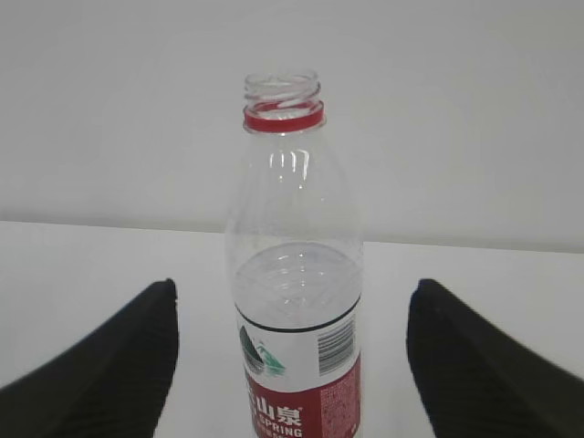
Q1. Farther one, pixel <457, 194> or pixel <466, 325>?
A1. pixel <457, 194>

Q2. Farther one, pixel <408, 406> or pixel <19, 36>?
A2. pixel <19, 36>

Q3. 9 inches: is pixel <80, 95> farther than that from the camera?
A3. yes

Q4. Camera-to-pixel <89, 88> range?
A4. 17.3 inches

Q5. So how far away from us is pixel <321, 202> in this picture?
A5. 18.0 inches

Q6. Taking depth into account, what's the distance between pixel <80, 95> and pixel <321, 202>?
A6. 10.3 inches

